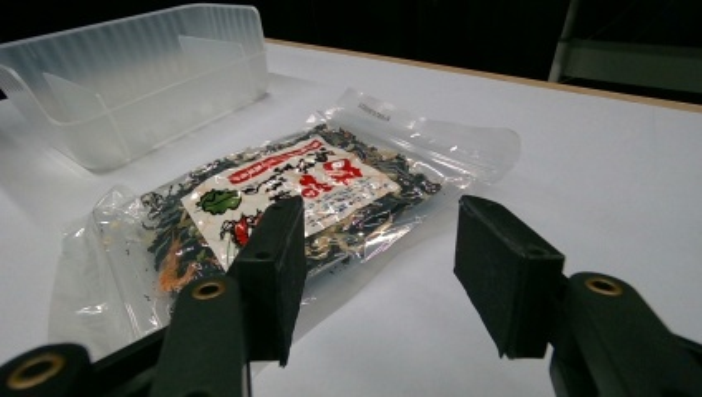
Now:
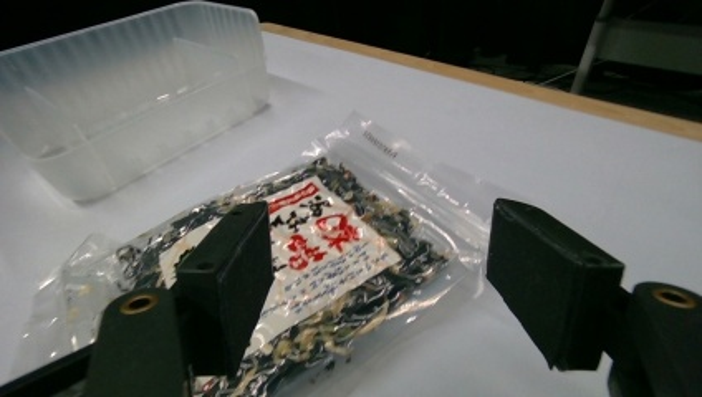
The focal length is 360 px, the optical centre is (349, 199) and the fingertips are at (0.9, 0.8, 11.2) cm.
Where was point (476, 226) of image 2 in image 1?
[465, 159]
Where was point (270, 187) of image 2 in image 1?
[279, 145]
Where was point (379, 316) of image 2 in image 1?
[385, 224]
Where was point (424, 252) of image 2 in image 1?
[420, 181]
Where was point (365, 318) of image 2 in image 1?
[372, 226]
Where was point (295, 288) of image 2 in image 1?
[309, 210]
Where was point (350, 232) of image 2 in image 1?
[353, 171]
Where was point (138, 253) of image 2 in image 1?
[160, 199]
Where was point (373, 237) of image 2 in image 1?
[374, 173]
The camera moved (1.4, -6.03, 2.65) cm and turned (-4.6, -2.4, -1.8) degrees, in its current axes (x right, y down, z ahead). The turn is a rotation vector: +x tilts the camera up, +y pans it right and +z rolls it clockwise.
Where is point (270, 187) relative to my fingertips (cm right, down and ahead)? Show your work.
In image 1: (279, 145)
Lens distortion: small
With the camera's turn undone = (279, 145) rotated by (4.6, 2.4, 1.8) degrees = (296, 114)
Parallax in y = 114 − 187 = -73 px
Pixels from centre = 114 − 199 = -85 px
Depth = (focal length × move down − pixels from centre × move ahead) / parallax = (360 × (-6.03) − (-85) × 2.65) / (-73) = (-2170.8 − (-225.25)) / (-73) = -1945.55 / (-73) = 26.7 cm
Right of the camera = (x − centre x) × depth / focal length = (270 − 349) × 26.7 / 360 = -5.9 cm
Down from the camera = (y − centre y) × depth / focal length = (187 − 199) × 26.7 / 360 = -0.9 cm
Offset = (right, down, depth) − fingertips = (-5.9, -0.9, 26.7) − (0.9, 0.8, 11.2) = (-6.8, -1.7, 15.5) cm
Between the fingers? no
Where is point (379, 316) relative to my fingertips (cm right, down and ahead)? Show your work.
In image 1: (385, 224)
Lens distortion: small
With the camera's turn undone = (385, 224) rotated by (4.6, 2.4, 1.8) degrees = (400, 196)
Parallax in y = 196 − 316 = -120 px
Pixels from centre = 196 − 199 = -3 px
Depth = (focal length × move down − pixels from centre × move ahead) / parallax = (360 × (-6.03) − (-3) × 2.65) / (-120) = (-2170.8 − (-7.95)) / (-120) = -2162.85 / (-120) = 18.0 cm
Right of the camera = (x − centre x) × depth / focal length = (379 − 349) × 18.0 / 360 = 1.5 cm
Down from the camera = (y − centre y) × depth / focal length = (316 − 199) × 18.0 / 360 = 5.8 cm
Offset = (right, down, depth) − fingertips = (1.5, 5.8, 18.0) − (0.9, 0.8, 11.2) = (0.6, 5.0, 6.8) cm
Between the fingers? no
